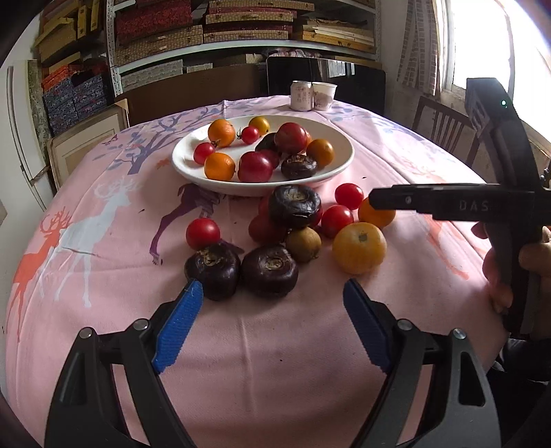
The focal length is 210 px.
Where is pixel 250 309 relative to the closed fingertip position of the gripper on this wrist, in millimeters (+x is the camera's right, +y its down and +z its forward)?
(-15, 23, 9)

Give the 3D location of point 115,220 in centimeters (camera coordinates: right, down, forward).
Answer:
(-19.7, -0.9, 21.2)

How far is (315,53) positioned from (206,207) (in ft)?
5.24

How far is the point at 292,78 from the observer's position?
1.06 metres

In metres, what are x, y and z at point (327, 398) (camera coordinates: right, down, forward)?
(0.031, 0.098, 0.089)

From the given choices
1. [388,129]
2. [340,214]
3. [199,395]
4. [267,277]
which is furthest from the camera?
[388,129]

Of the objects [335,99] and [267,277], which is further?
[335,99]

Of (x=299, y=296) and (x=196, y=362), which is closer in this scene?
(x=196, y=362)

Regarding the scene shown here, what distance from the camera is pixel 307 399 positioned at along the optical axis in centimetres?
8.9

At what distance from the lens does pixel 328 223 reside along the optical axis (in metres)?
0.18

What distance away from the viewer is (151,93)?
915 millimetres

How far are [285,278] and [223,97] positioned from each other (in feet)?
4.22

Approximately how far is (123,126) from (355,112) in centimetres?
119.1

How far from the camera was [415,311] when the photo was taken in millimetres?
124

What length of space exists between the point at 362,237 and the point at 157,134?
521mm

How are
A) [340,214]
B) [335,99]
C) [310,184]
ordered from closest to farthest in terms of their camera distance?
[340,214]
[310,184]
[335,99]

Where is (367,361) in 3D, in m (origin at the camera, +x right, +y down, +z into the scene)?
(0.060, 0.085, 0.104)

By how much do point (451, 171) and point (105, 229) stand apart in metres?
0.57

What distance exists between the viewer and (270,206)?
16.1cm

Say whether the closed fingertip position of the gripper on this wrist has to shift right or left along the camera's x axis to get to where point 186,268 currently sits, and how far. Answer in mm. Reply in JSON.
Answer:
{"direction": "left", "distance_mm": 62}

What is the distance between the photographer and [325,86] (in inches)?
19.42

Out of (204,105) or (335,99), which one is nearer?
(204,105)

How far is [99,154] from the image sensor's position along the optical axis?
1.329 ft

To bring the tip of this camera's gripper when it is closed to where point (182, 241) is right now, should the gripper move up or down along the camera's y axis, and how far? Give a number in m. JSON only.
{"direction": "up", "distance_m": 0.021}

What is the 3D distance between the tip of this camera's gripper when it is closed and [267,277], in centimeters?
0.9

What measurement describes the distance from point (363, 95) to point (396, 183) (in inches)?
56.33

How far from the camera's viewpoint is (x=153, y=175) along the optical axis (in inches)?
11.31
